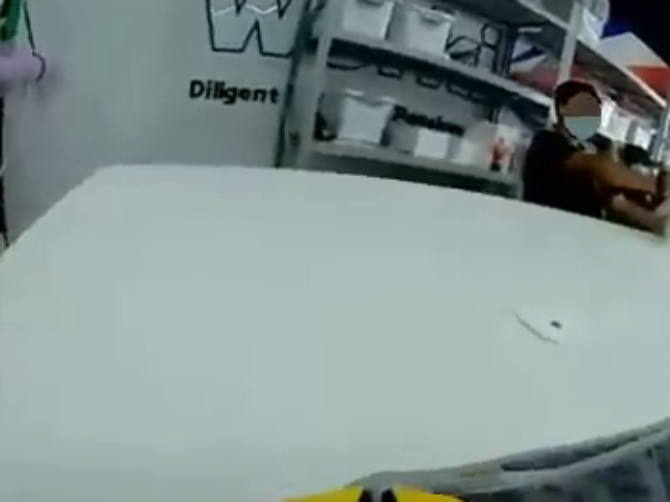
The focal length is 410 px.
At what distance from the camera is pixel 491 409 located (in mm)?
198

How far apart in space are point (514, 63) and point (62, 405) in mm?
3273

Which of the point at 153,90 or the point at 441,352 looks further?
the point at 153,90

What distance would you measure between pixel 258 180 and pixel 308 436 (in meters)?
0.546

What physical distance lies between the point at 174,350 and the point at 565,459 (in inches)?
8.59

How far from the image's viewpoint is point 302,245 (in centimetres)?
39.5

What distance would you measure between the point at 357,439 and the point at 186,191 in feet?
1.510

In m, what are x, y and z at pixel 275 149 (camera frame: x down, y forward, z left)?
(-0.624, 2.421, 0.366)

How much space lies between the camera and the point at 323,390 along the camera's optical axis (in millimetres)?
198

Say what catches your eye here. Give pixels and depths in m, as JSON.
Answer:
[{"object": "white table", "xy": [176, 331], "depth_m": 0.227}]

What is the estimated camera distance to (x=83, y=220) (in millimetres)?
388

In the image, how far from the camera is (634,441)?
16.9cm

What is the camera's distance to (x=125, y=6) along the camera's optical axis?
1.740m

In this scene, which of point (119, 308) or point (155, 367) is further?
point (119, 308)

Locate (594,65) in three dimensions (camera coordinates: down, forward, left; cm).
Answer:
(-159.6, 253.8, -201.1)

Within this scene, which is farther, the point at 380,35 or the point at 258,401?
the point at 380,35

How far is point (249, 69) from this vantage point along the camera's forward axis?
2193mm

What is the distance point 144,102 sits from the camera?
203.2cm
